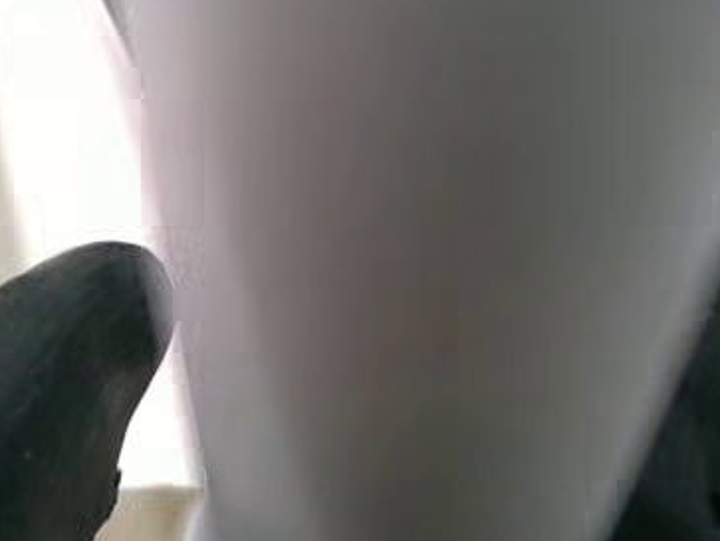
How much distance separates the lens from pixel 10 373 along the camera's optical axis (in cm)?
6.7

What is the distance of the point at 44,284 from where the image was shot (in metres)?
0.078

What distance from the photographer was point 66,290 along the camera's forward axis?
7.7 centimetres

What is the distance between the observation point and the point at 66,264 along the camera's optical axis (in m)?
0.084

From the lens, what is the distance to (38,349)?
7.0 centimetres

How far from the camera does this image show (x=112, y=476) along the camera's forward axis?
0.080 meters

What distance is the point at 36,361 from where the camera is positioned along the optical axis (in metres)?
0.069

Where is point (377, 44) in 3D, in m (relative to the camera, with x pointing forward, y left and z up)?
(0.051, -0.001, 0.015)

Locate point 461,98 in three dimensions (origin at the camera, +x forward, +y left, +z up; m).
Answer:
(0.053, -0.007, 0.012)

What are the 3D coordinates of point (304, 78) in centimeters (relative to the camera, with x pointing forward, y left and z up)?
(5.4, 0.4, 1.3)

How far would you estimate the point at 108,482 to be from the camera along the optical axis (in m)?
0.079

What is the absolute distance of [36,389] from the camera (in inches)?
2.66
